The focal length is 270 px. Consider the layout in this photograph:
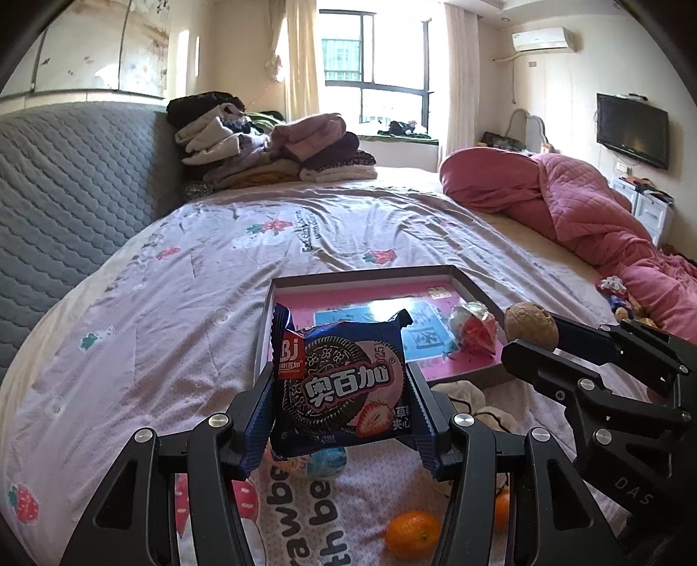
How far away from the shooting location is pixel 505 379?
25.3 cm

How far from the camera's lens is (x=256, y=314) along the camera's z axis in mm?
367

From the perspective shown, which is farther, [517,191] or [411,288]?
[517,191]

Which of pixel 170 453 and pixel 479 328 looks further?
pixel 479 328

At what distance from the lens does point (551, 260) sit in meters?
0.538

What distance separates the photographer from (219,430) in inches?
2.76

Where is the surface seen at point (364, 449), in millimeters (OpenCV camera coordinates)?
(18, 130, 204)

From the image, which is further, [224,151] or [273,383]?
[224,151]

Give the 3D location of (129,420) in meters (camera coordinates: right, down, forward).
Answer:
(-0.231, 0.131, 0.198)

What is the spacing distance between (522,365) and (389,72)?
12.801 ft

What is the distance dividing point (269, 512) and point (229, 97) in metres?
1.639

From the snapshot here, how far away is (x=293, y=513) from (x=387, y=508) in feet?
0.236

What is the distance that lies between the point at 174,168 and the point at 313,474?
1.383 metres

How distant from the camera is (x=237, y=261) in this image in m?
0.495

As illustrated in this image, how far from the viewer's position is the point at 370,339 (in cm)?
11.0

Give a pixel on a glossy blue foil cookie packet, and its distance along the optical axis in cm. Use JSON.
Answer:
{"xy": [342, 389], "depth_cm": 10.1}

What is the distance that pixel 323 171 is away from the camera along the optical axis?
1162 millimetres

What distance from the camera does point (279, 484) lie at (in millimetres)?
176

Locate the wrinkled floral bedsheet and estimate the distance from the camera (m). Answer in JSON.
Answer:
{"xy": [174, 313], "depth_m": 0.358}
